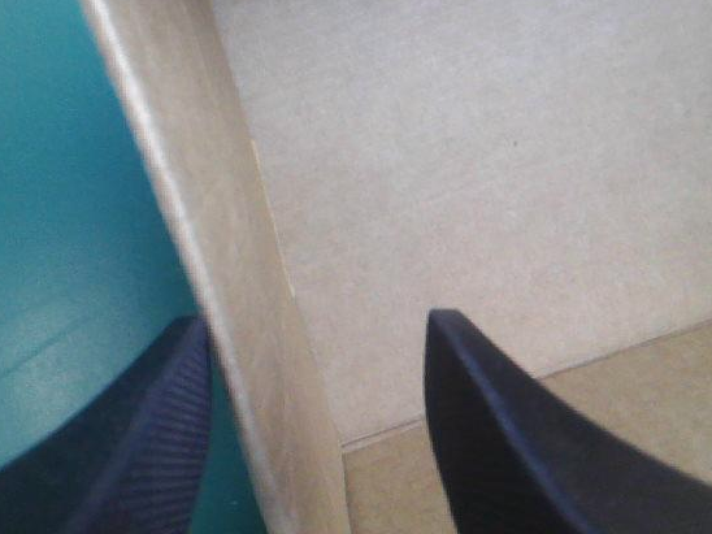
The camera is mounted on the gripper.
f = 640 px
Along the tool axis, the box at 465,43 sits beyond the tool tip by 106 millimeters.
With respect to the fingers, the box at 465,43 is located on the right.
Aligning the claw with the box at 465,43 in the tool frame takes 48 millimeters to the right and 43 millimeters up.
